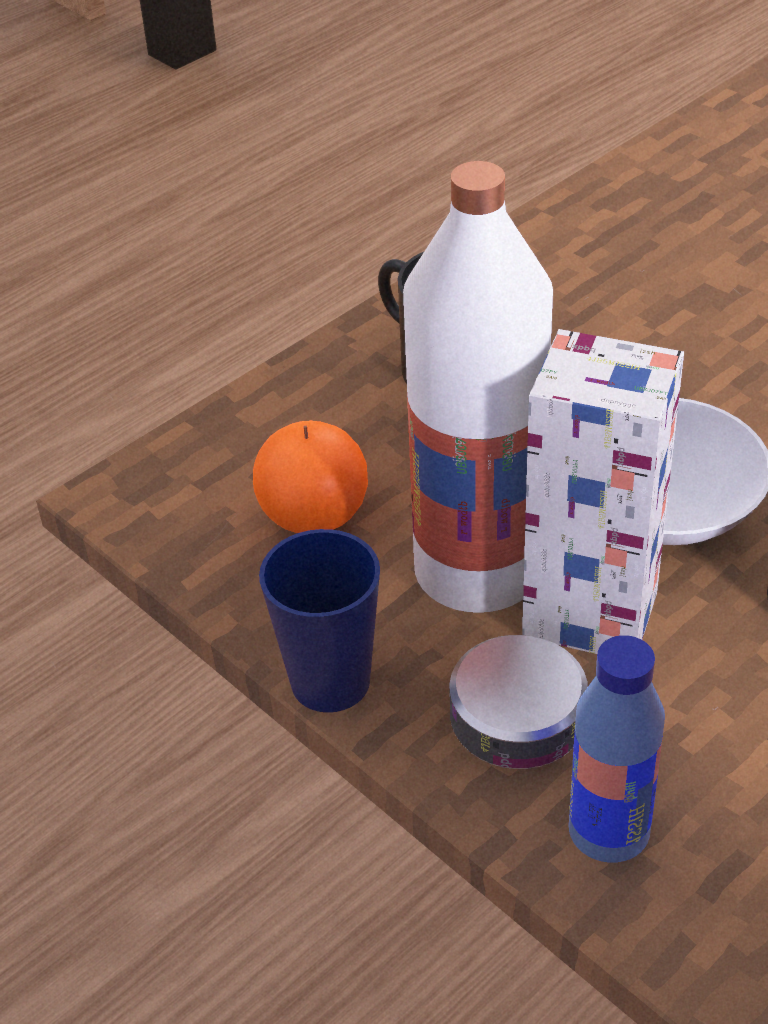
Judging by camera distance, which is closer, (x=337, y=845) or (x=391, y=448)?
(x=391, y=448)

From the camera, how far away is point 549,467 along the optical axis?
0.945 metres

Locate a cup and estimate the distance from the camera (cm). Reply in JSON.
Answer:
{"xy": [325, 639], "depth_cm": 95.6}

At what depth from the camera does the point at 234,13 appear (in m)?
3.269

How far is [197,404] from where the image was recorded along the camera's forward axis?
4.073 feet

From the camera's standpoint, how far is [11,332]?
2.528m

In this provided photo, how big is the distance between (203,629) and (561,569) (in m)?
0.247

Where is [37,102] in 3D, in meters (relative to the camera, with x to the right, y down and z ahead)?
(-0.658, -0.777, 3.043)

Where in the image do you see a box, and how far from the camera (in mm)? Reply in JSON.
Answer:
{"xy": [597, 487], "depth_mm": 942}

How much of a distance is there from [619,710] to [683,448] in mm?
363

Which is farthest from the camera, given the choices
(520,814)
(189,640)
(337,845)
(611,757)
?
(337,845)

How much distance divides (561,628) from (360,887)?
823 mm

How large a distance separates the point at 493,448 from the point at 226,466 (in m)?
0.284

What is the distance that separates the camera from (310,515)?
1092 mm

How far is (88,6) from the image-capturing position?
3.245 metres

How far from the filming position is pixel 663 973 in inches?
34.53

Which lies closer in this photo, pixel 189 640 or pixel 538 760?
pixel 538 760

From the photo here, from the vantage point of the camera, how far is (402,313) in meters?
1.204

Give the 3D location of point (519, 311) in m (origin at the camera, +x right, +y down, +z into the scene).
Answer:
(0.077, -0.114, 0.914)
